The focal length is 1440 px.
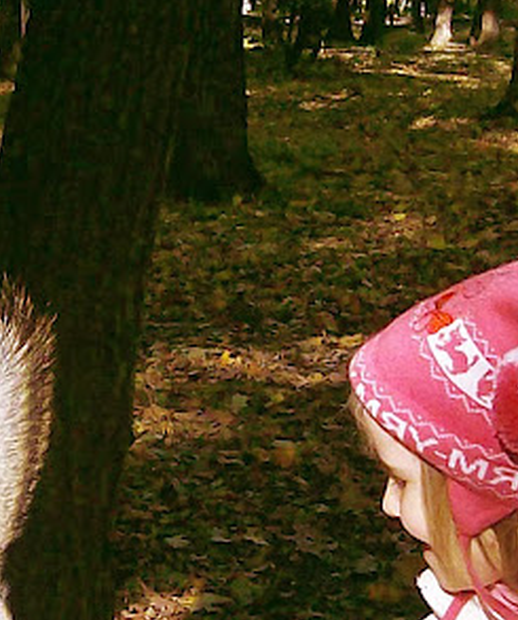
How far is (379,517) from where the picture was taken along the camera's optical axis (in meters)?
5.86

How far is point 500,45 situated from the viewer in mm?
27934

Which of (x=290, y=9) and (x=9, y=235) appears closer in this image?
(x=9, y=235)

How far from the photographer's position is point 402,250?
10.0 meters

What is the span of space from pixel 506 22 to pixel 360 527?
2973cm

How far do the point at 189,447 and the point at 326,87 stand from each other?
13.6 meters

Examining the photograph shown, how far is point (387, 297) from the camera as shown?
881 cm

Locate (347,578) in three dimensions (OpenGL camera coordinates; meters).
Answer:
(0.33, -1.00, -5.34)

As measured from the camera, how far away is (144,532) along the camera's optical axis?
568cm

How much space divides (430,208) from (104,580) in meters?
8.33

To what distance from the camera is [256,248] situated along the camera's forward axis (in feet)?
32.7

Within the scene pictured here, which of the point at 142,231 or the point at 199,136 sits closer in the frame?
the point at 142,231

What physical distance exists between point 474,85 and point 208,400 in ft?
45.6

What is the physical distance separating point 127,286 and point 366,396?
5.29 feet

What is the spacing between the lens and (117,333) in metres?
3.37

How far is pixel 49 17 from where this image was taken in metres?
3.39

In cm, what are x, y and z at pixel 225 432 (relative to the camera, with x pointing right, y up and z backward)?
(-16, -58, -674)

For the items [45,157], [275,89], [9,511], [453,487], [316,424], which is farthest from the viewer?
[275,89]

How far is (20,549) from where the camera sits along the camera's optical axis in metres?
3.25

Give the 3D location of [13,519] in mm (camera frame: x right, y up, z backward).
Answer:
(-405, -345, -2341)

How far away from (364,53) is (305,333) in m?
17.8

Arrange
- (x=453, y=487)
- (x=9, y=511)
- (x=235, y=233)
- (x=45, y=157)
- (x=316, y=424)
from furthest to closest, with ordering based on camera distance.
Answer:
(x=235, y=233) → (x=316, y=424) → (x=45, y=157) → (x=9, y=511) → (x=453, y=487)

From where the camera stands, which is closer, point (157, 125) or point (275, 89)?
point (157, 125)
